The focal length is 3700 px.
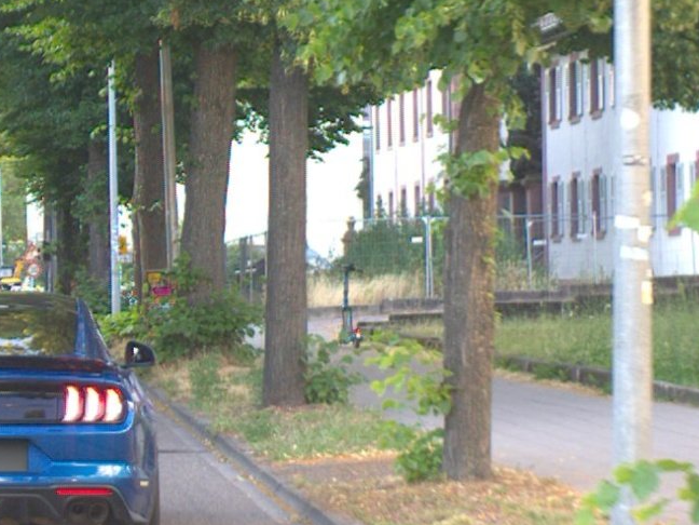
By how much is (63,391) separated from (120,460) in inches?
16.7

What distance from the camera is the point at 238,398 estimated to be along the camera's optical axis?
34727 millimetres

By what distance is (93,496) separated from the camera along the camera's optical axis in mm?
17354

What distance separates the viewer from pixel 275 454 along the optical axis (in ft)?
88.9

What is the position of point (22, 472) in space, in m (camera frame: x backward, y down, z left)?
(-17.51, 0.99, 1.56)

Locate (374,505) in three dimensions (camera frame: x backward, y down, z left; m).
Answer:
(-21.16, 1.37, -0.14)

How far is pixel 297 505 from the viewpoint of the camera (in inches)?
890

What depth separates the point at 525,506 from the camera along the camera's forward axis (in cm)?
2018

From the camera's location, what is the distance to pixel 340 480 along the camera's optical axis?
23.3 m

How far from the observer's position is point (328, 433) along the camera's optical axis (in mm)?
28551

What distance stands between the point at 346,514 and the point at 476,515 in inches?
72.0

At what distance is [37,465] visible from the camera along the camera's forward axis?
686 inches

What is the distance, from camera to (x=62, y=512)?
1747cm

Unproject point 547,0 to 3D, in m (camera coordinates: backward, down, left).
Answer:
(-20.82, -1.45, -1.11)
